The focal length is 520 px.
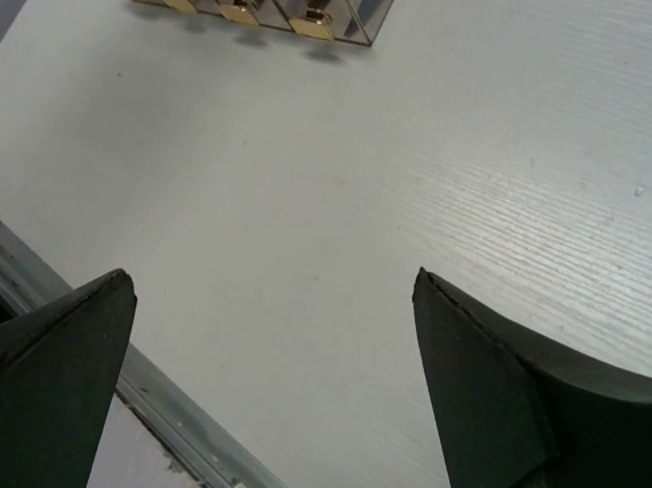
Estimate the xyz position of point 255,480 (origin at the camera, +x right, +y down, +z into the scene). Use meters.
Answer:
(-0.051, 0.170, 0.378)

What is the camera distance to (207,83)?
493 mm

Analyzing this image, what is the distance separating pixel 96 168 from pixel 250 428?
312 millimetres

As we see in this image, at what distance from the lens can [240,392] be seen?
1.307 feet

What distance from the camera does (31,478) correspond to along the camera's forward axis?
9.0cm

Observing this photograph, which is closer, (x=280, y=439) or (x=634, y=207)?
(x=634, y=207)

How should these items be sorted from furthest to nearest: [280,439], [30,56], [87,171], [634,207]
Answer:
[30,56], [87,171], [280,439], [634,207]

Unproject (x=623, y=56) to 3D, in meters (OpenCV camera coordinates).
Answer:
(0.199, -0.126, 0.354)

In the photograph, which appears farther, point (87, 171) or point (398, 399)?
point (87, 171)

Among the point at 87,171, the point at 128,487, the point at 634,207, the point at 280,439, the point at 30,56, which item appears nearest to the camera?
the point at 634,207

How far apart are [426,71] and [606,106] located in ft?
0.422

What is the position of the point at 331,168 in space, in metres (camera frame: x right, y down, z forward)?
(0.004, -0.060, 0.417)

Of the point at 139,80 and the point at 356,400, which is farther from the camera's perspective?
the point at 139,80

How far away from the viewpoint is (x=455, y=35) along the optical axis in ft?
1.330

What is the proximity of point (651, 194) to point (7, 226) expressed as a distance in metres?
0.601

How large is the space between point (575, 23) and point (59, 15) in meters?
0.584

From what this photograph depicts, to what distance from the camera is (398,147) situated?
1.313ft

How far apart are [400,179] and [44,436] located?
327 mm

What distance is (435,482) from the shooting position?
0.333m

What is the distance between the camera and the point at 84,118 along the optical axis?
0.552m

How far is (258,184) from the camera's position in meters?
0.440

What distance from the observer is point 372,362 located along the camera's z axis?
14.42 inches

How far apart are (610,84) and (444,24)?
13.1cm
